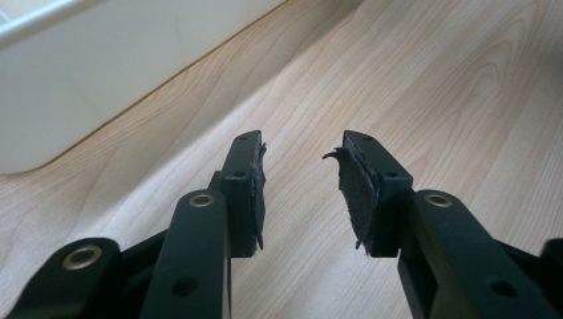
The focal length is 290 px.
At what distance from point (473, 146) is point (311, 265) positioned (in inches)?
5.58

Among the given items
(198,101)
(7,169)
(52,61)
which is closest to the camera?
(52,61)

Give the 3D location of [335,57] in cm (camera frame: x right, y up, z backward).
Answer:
(3.9, 7.4, -21.0)

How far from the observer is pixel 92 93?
13.7 cm

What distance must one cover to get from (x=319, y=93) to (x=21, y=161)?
6.55 inches

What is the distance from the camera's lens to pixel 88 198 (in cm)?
14.7

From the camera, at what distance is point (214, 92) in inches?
7.21

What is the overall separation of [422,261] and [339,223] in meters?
0.092

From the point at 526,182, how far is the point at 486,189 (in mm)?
33

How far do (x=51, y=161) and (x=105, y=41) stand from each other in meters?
0.075

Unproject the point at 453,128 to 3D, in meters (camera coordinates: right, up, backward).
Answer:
(0.121, 0.022, -0.202)

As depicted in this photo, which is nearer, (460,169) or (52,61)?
(52,61)

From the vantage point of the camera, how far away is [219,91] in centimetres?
18.4

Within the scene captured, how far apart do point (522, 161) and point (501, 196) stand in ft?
0.121

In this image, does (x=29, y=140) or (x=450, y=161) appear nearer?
(x=29, y=140)

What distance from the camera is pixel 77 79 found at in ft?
0.406

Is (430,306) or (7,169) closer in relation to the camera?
(430,306)

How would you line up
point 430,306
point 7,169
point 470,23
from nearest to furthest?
1. point 430,306
2. point 7,169
3. point 470,23

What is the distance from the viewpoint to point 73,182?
0.488 feet

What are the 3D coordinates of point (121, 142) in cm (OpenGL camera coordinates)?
(-9.0, 0.9, -16.1)

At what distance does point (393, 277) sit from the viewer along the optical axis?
15.6 cm

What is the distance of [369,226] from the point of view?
83 millimetres

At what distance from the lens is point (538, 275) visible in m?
0.062
